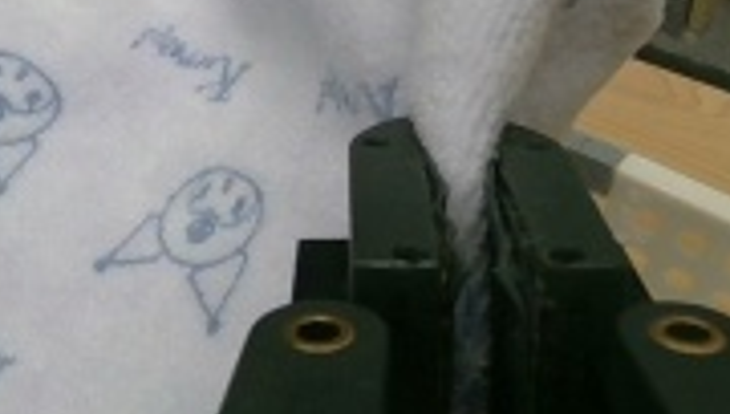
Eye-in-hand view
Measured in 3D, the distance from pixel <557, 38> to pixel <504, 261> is 42mm.
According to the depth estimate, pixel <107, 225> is 128mm from the camera.
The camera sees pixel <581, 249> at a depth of 77mm.
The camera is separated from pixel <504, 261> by 85mm.
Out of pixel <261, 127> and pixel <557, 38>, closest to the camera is pixel <557, 38>.
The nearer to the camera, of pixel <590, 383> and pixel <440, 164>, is pixel <590, 383>.
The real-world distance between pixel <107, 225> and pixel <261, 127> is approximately 27mm.
